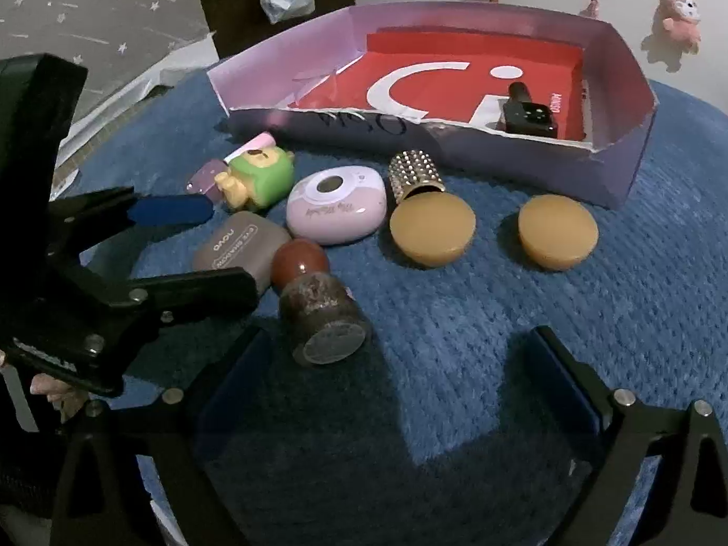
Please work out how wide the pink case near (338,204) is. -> About 49 mm.
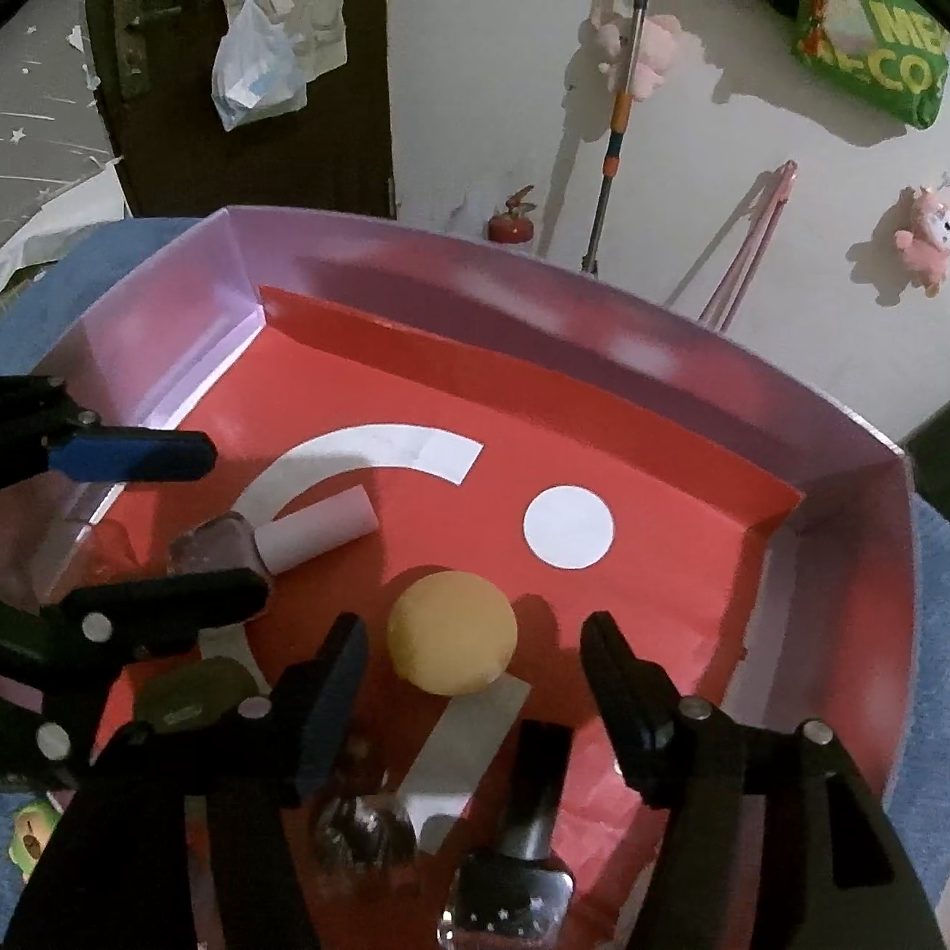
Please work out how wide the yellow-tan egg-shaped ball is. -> About 38 mm.
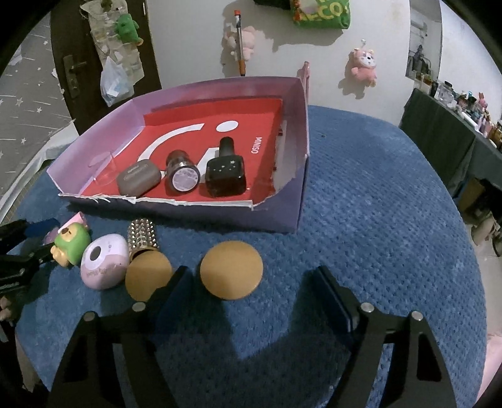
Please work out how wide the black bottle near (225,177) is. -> About 33 mm.
